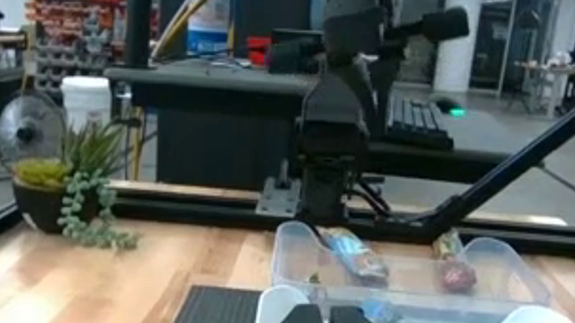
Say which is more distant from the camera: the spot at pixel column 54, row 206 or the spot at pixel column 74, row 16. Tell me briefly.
the spot at pixel column 74, row 16
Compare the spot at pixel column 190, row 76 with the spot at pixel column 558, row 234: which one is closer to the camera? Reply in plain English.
The spot at pixel column 558, row 234, by the look of it.
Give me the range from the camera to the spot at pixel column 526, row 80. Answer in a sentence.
The spot at pixel column 526, row 80 sits about 168.3 inches away.
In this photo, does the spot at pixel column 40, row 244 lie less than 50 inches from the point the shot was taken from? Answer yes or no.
yes
